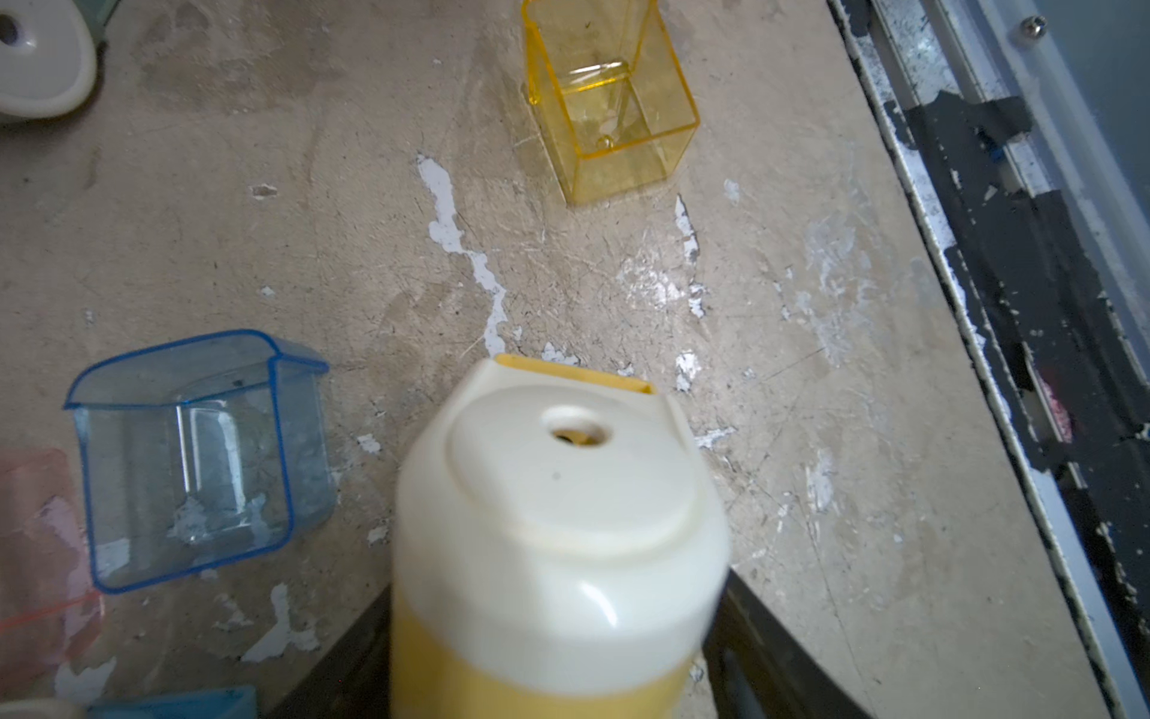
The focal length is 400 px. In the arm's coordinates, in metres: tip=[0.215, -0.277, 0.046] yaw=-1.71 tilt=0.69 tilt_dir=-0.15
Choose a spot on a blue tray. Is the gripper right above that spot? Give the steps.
Blue tray: pixel (185, 461)
Where the gripper would land: (570, 543)
Offset right in the picture ≈ -0.127 m
Offset up in the picture ≈ 0.026 m
Picture right, in the arm's axes = (cos(yaw), sin(yaw)) = (cos(-1.71), sin(-1.71)) = (-0.139, -0.990)
Picture up, in the arm's axes = (-sin(yaw), cos(yaw)) = (0.990, -0.139)
Move = offset right * picture right + offset up * picture up = -0.127 * (-0.139, -0.990) + 0.026 * (0.990, -0.139) = (0.043, 0.122) m
Target = tip + move = (0.215, -0.277) + (0.043, 0.122) = (0.258, -0.155) m
Length of the move = sqrt(0.043^2 + 0.122^2) = 0.129 m
Lined up (within 0.02 m)? 0.129 >= 0.02, so no
